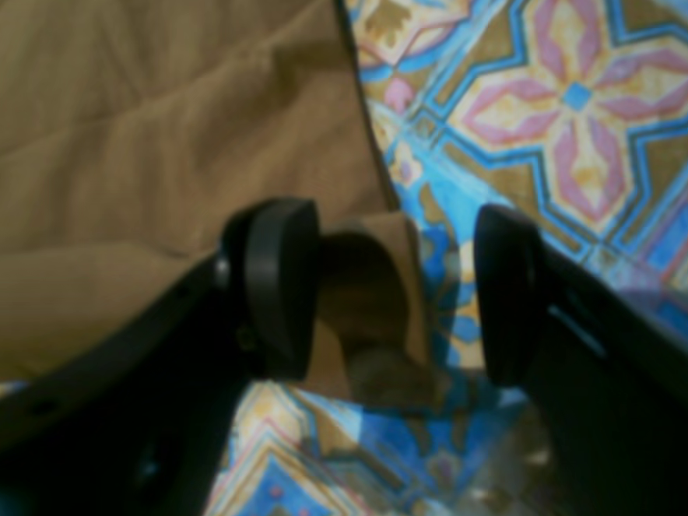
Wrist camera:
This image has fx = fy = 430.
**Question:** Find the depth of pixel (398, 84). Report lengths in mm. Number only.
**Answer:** 153

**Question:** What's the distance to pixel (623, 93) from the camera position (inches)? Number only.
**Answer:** 5.2

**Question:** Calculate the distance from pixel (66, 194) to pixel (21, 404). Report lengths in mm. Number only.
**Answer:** 156

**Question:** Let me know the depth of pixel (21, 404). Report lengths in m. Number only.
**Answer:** 0.058

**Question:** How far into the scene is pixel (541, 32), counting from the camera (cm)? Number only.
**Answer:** 14.0

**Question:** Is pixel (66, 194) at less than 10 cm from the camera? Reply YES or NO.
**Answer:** NO.

